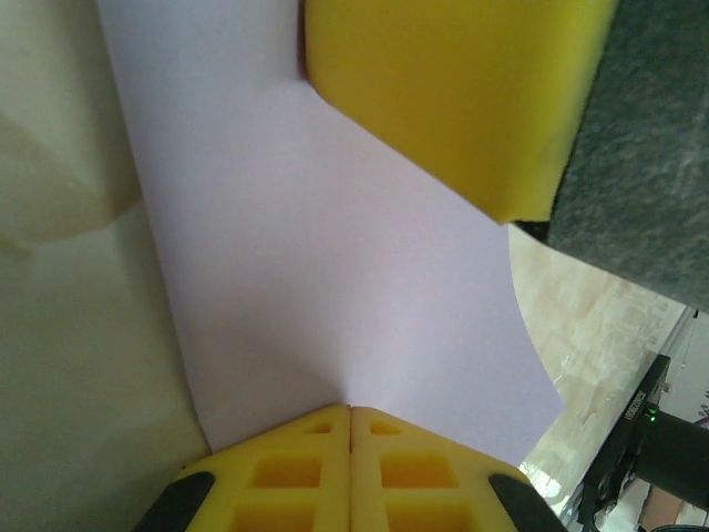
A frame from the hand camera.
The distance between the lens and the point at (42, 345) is 5.1 cm.
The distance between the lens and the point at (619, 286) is 24.3 cm.
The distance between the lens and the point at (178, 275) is 6.0 cm.
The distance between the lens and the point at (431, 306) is 10.8 cm.
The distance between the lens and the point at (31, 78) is 4.4 cm.
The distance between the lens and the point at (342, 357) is 8.9 cm.
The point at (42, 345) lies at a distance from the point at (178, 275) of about 1.8 cm.
